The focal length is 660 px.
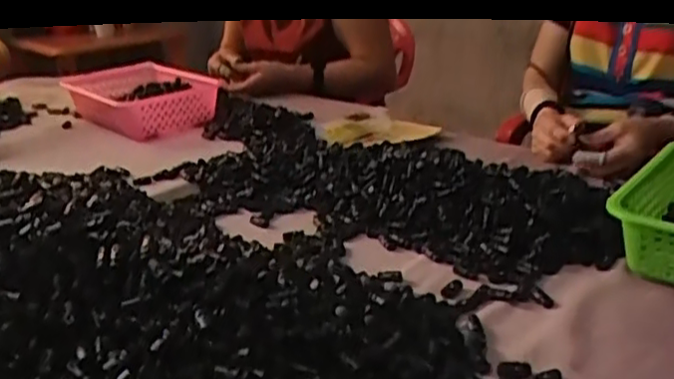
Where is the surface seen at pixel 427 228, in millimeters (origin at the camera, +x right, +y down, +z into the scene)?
(108, 47, 794)

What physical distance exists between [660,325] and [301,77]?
3.000 ft

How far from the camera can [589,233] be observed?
0.767 m

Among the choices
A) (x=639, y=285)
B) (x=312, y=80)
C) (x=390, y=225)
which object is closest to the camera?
(x=639, y=285)

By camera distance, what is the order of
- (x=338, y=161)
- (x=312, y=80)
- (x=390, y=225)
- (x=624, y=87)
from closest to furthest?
(x=390, y=225)
(x=338, y=161)
(x=624, y=87)
(x=312, y=80)

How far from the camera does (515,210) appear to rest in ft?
2.586

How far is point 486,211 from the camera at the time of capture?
79.2cm

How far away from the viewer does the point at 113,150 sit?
1.092 m

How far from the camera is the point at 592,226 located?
77.0 centimetres

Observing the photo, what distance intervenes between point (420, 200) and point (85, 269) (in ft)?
1.417

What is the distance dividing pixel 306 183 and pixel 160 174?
0.231 m

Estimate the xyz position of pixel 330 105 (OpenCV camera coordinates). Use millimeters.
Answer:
(-11, -149, 1167)

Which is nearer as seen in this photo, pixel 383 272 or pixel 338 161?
pixel 383 272

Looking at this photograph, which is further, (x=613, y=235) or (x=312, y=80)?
(x=312, y=80)

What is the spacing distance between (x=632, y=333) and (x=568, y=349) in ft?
0.252

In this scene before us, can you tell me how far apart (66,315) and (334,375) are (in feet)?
0.712

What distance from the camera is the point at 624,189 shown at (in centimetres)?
73.0

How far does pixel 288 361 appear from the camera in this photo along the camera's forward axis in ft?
1.718

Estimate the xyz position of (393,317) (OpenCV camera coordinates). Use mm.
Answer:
(50, 114, 589)

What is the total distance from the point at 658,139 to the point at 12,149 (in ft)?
3.477

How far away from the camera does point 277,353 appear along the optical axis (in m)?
0.527

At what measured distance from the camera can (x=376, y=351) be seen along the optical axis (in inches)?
21.37

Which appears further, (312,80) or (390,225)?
(312,80)
